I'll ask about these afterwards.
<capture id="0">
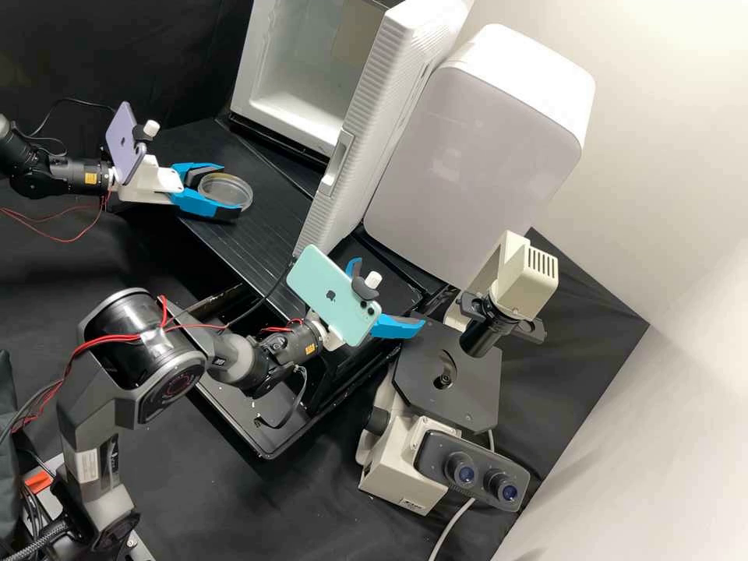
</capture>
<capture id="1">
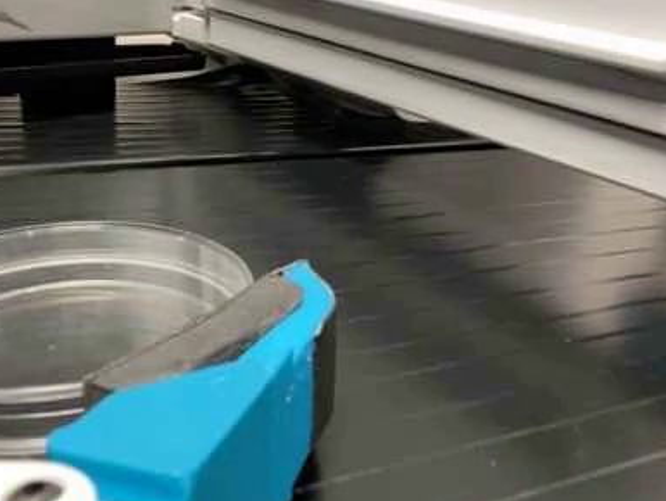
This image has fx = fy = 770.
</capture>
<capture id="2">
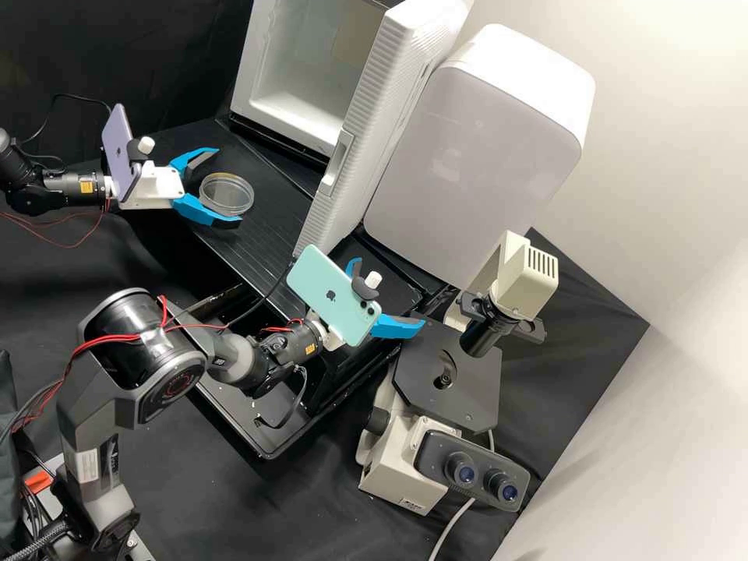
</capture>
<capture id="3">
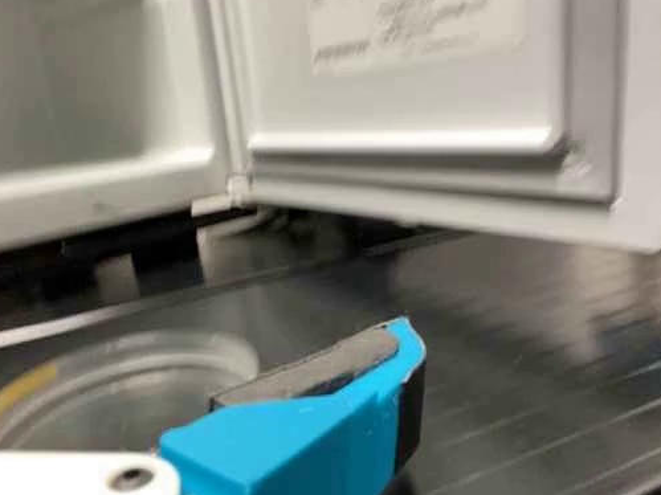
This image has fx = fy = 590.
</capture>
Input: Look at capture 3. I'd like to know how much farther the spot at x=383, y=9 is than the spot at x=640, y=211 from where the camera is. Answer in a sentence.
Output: It's 0.085 m deeper.
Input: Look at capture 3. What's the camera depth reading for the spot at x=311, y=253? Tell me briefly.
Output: Roughly 0.435 m.
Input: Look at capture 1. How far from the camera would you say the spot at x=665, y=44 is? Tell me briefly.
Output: 0.247 m from the camera.
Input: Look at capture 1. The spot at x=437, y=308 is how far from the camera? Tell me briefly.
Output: 0.259 m or so.
